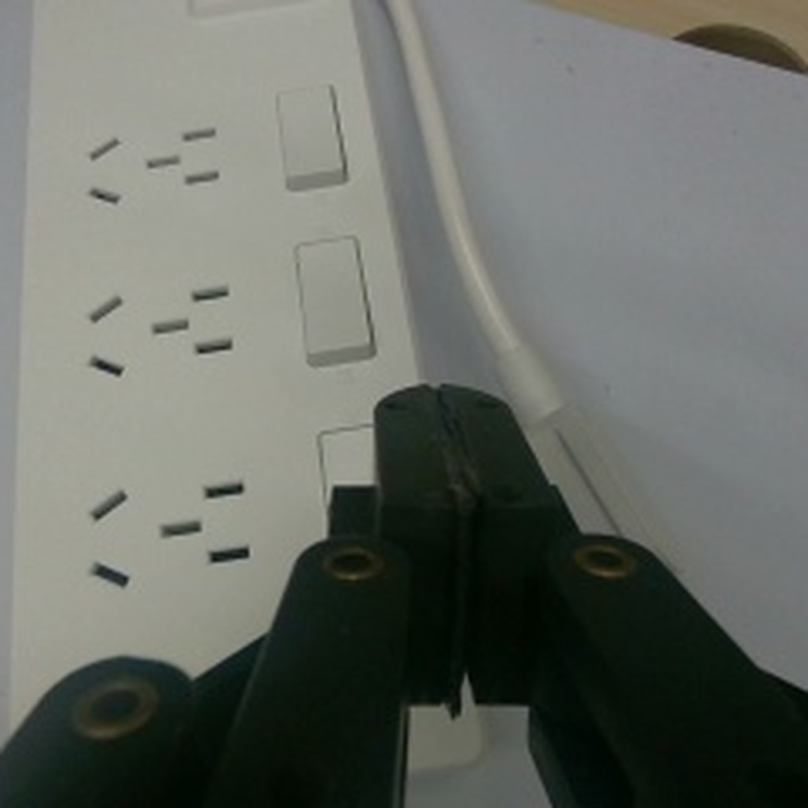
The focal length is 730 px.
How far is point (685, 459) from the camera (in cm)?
16.3
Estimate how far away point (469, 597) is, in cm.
7.8
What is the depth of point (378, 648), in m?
0.061
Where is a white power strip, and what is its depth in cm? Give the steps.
Position in the image: (217, 328)
Opposite edges: (21, 355), (415, 367)
Size in the image = sqrt((415 - 21)^2 + (367 - 355)^2) = 394 px
True size: about 8.6 cm
Distance = focal length * true size / size in the image = 730 * 8.6 / 394 = 15.9 cm
